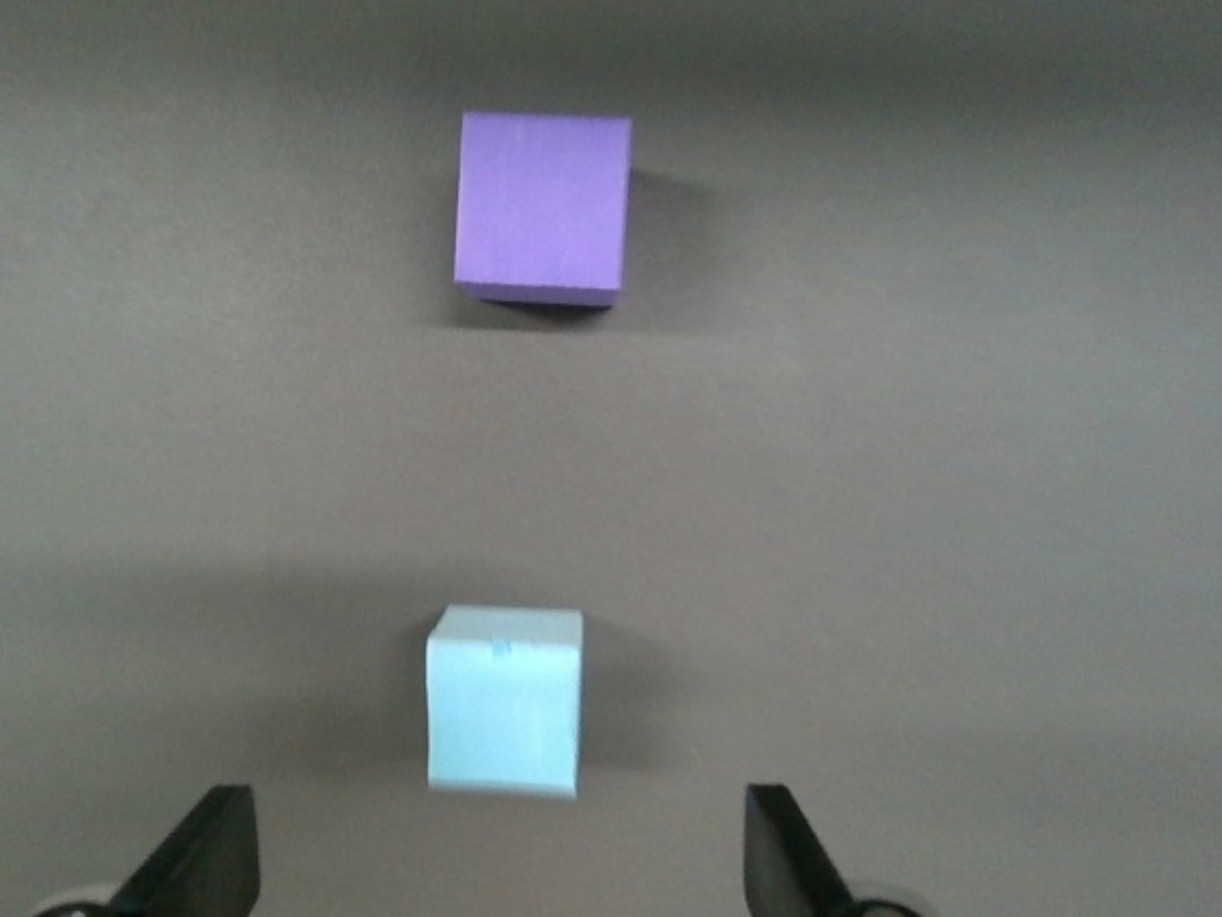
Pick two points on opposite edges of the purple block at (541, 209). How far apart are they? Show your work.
Physical size ≈ 6.2 cm
Edges: (456, 205), (626, 213)
Size in the image = √((626 - 456)² + (213 - 205)²) = 170 px
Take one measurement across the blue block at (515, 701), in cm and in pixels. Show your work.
Physical size ≈ 6.0 cm
Edges: (427, 698), (582, 704)
Size in the image = √((582 - 427)² + (704 - 698)²) = 155 px
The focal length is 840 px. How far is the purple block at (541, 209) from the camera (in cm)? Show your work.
Distance from the camera = focal length × physical size / size in the image = 840 × 6.2 / 170 = 30.6 cm
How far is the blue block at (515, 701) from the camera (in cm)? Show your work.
Distance from the camera = focal length × physical size / size in the image = 840 × 6.0 / 155 = 32.5 cm
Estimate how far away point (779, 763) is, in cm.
38.5
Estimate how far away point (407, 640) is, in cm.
39.0
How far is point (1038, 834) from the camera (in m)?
0.381
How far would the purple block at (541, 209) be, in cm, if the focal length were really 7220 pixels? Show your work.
Distance from the camera = focal length × physical size / size in the image = 7220 × 6.2 / 170 = 263.3 cm
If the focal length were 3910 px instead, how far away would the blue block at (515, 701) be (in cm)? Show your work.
Distance from the camera = focal length × physical size / size in the image = 3910 × 6.0 / 155 = 151.4 cm
